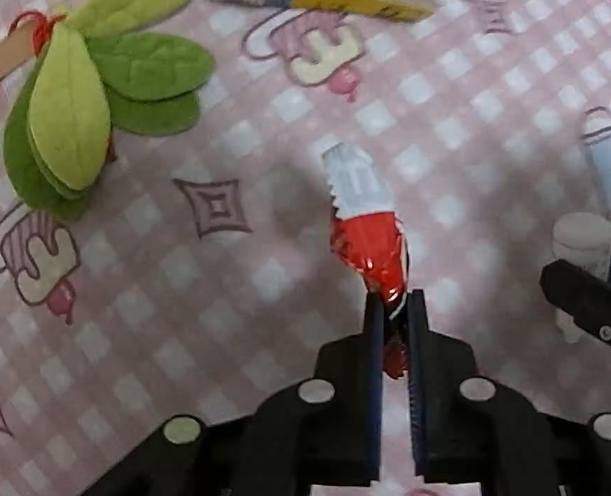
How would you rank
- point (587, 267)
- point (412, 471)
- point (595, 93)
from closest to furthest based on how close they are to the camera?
point (587, 267), point (412, 471), point (595, 93)

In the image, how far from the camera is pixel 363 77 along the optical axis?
0.17 meters

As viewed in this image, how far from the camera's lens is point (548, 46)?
0.18m

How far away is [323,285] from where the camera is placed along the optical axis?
16.2 centimetres

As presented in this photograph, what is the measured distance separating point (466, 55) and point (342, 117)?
0.225ft

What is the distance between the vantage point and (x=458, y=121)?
172 mm

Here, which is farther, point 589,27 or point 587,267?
point 589,27

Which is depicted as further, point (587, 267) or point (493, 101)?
point (493, 101)

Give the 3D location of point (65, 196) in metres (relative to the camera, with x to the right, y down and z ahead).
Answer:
(-0.088, -0.015, 0.140)

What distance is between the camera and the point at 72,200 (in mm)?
148

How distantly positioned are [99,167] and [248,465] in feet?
0.39

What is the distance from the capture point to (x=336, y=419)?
0.262ft

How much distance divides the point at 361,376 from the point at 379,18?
0.15m

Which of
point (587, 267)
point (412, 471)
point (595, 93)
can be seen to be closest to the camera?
point (587, 267)

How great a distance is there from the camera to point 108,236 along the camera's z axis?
156 millimetres

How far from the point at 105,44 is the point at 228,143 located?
0.223 ft

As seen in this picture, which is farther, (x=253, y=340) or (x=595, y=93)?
(x=595, y=93)

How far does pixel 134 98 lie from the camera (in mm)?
151

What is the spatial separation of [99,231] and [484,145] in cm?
16.4

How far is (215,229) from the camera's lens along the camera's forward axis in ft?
0.53

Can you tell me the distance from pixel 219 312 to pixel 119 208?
0.06 meters

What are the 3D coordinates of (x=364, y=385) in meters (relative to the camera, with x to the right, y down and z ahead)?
(0.011, 0.028, 0.085)

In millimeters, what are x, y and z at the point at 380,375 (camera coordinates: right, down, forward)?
(15, 27, 89)
